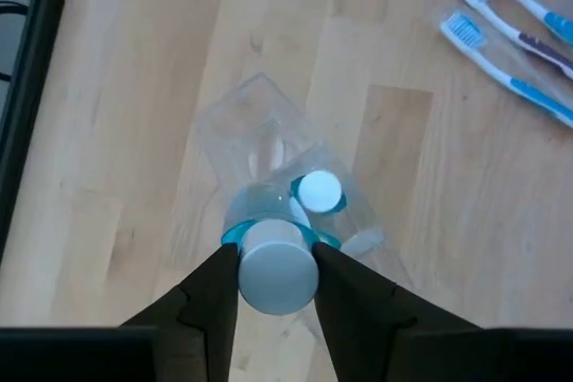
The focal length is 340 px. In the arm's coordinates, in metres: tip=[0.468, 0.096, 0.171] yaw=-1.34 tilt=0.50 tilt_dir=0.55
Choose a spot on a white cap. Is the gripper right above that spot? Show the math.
White cap: at (318, 191)
Where the gripper would land: (272, 254)
Offset right in the picture: about 0.019 m
Offset up in the picture: about 0.030 m
Picture right, in the arm's axes = (cos(yaw), sin(yaw)) = (cos(-1.34), sin(-1.34)) = (0.229, -0.973)
Picture up, in the arm's axes = (-sin(yaw), cos(yaw)) = (0.973, 0.229)
Move = offset right * picture right + offset up * picture up = 0.019 * (0.229, -0.973) + 0.030 * (0.973, 0.229) = (0.034, -0.012) m
New position = tip + move = (0.468, 0.096) + (0.034, -0.012) = (0.502, 0.084) m
Distance to move = sqrt(0.034^2 + (-0.012)^2) = 0.036 m
Lined up (within 0.02 m)? 0.036 >= 0.02, so no
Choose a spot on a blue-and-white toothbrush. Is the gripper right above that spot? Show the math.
Blue-and-white toothbrush: at (559, 21)
Where the gripper would land: (272, 254)
Offset right in the picture: about 0.193 m
Offset up in the picture: about 0.156 m
Picture right, in the arm's axes = (cos(yaw), sin(yaw)) = (cos(-1.34), sin(-1.34)) = (0.229, -0.973)
Picture up, in the arm's axes = (-sin(yaw), cos(yaw)) = (0.973, 0.229)
Move = offset right * picture right + offset up * picture up = 0.193 * (0.229, -0.973) + 0.156 * (0.973, 0.229) = (0.196, -0.152) m
New position = tip + move = (0.468, 0.096) + (0.196, -0.152) = (0.664, -0.056) m
Distance to move = sqrt(0.196^2 + (-0.152)^2) = 0.248 m
Lined up (within 0.02 m)? 0.248 >= 0.02, so no
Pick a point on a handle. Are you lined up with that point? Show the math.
Handle: at (524, 89)
Where the gripper would land: (272, 254)
Offset right in the picture: about 0.170 m
Offset up in the picture: about 0.110 m
Picture right, in the arm's axes = (cos(yaw), sin(yaw)) = (cos(-1.34), sin(-1.34)) = (0.229, -0.973)
Picture up, in the arm's axes = (-sin(yaw), cos(yaw)) = (0.973, 0.229)
Move = offset right * picture right + offset up * picture up = 0.170 * (0.229, -0.973) + 0.110 * (0.973, 0.229) = (0.146, -0.140) m
New position = tip + move = (0.468, 0.096) + (0.146, -0.140) = (0.614, -0.044) m
Distance to move = sqrt(0.146^2 + (-0.140)^2) = 0.202 m
Lined up (within 0.02 m)? 0.202 >= 0.02, so no
